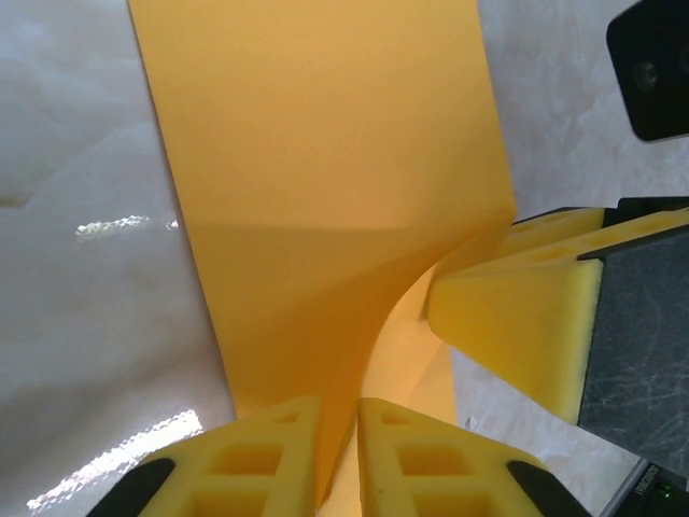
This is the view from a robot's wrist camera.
In the camera picture, the jaws need to travel toward the paper seen at column 331, row 129 by going up.
Relative to the camera, the paper seen at column 331, row 129 sits at a depth of 5.2in.
